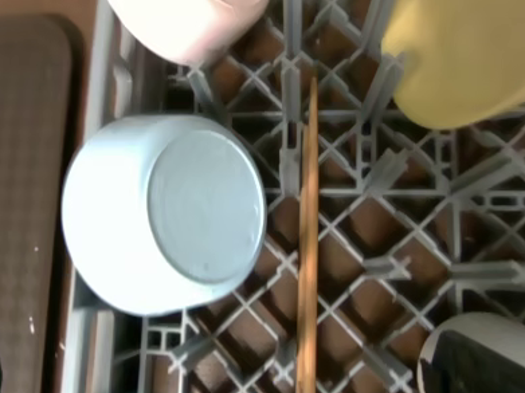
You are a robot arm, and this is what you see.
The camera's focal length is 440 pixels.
Need to know: does aligning with the white bowl near column 185, row 7 require a leftward move of the jaws? Answer: Yes
Whether the light blue bowl near column 172, row 215 is to the gripper's right. Answer: No
How far are the pincers' tips from the grey rack near column 386, row 243? Answer: 23 cm
Is the yellow plate near column 506, row 40 positioned to the left or right of the gripper in this frame? Answer: Right
Check the distance from my fingertips to the chopstick near column 308, row 243. Answer: 19 cm
Estimate the straight-line distance from the gripper tips to the white cup near column 506, row 342. Answer: 18 cm
